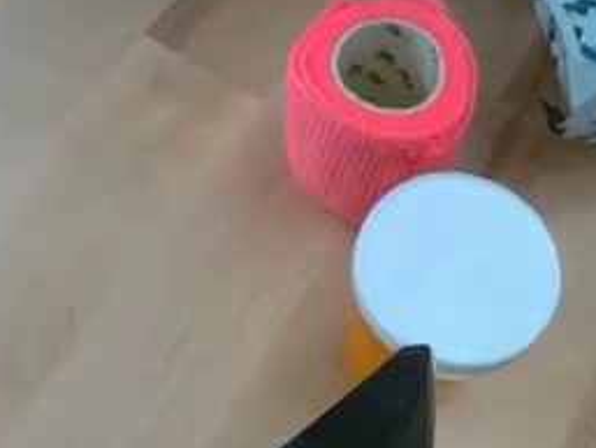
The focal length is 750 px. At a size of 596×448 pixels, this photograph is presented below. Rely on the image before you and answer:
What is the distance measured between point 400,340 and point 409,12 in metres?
0.100

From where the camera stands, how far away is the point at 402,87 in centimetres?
21.9

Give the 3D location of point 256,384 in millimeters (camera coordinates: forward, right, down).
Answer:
(219, -11, 45)

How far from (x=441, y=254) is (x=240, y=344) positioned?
0.279 ft

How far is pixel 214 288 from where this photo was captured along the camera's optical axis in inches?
9.04

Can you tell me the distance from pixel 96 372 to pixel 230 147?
0.260 feet

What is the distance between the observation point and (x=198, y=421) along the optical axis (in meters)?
0.214

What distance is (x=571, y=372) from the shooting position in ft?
0.735

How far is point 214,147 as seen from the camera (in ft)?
0.818

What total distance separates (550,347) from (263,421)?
9.1 cm

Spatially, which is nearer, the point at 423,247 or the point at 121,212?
the point at 423,247

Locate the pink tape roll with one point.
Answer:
(379, 91)

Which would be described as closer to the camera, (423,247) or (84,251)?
(423,247)

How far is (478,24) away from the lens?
0.278 m

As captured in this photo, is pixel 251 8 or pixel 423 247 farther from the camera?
pixel 251 8

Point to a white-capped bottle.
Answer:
(455, 272)

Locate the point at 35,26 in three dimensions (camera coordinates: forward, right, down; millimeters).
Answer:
(263, -81, -62)

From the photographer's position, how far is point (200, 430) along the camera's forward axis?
0.699 ft

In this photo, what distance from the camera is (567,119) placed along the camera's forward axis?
220mm
